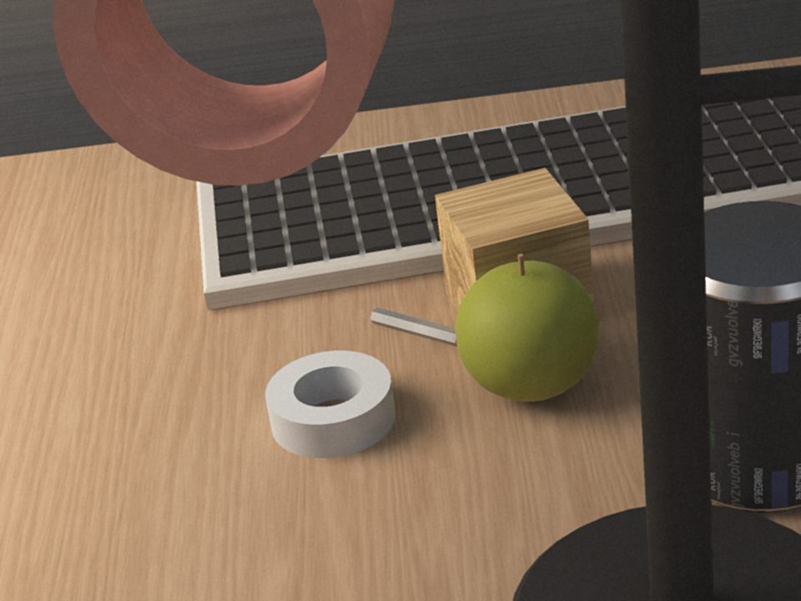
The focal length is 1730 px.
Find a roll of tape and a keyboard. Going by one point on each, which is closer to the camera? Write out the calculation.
Roll of tape: at (333, 421), depth ≈ 76.9 cm
Keyboard: at (397, 185), depth ≈ 95.2 cm
Comparison: 76.9 < 95.2
Closer: roll of tape
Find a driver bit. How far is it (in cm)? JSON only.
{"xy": [414, 325], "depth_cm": 85.0}
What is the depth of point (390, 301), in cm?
88.3
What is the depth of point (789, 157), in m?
0.928
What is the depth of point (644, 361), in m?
0.583
